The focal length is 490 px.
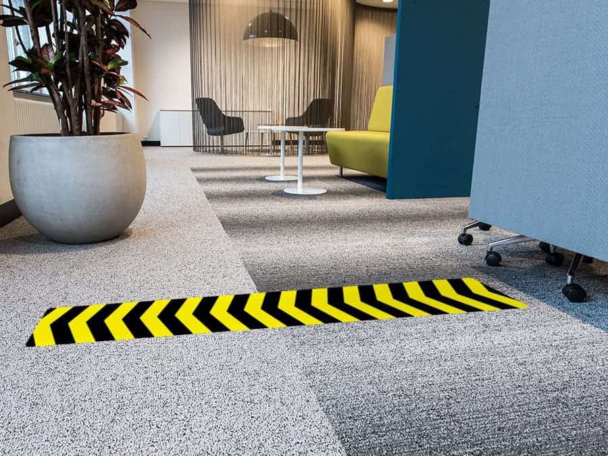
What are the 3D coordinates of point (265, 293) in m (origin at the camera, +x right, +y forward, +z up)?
(-0.14, 1.79, -0.24)

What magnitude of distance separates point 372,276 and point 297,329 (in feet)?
1.93

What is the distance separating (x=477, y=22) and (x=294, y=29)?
13.2ft

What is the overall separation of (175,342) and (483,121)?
61.9 inches

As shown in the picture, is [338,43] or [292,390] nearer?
[292,390]

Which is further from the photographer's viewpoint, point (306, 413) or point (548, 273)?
point (548, 273)

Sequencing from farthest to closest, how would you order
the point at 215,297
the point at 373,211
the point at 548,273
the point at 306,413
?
the point at 373,211, the point at 548,273, the point at 215,297, the point at 306,413

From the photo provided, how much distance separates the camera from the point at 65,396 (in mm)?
1149

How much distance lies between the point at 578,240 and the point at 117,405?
151 cm

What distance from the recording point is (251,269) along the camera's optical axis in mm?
2068

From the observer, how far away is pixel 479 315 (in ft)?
5.43

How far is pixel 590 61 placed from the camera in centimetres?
162

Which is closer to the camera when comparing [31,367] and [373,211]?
[31,367]

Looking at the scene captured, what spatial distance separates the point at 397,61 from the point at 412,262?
187cm

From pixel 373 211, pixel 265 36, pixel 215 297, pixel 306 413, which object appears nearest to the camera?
pixel 306 413

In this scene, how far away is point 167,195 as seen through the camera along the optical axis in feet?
12.5

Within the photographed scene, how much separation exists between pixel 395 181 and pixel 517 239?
1.62 m

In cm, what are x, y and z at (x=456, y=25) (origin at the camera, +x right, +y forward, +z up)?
(110, 359, 147)

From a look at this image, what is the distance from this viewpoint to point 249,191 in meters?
4.14

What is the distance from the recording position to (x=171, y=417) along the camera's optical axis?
1071 mm

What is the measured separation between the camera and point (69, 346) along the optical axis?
1.39 meters

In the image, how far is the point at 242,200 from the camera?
12.1ft

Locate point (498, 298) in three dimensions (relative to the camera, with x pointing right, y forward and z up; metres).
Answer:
(0.71, 1.81, -0.26)
